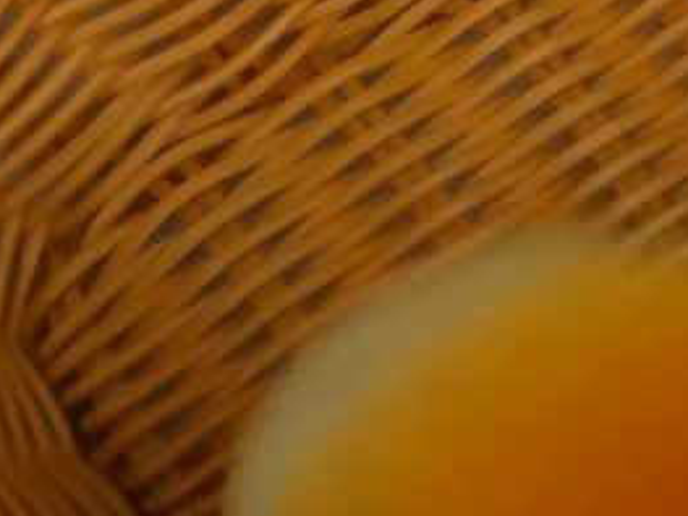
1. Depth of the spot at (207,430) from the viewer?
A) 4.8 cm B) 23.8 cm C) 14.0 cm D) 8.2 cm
B
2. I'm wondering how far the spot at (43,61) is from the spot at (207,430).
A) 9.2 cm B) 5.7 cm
B
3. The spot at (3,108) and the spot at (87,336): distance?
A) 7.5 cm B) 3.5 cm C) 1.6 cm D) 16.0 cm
B
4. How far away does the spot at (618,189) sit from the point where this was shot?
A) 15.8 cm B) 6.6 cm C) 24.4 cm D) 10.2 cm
C
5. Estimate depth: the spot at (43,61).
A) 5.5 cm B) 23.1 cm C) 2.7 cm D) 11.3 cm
B
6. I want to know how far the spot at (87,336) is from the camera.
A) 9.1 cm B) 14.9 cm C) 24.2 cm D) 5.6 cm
C
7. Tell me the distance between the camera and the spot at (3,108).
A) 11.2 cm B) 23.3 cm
B
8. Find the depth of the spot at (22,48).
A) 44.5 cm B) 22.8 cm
B
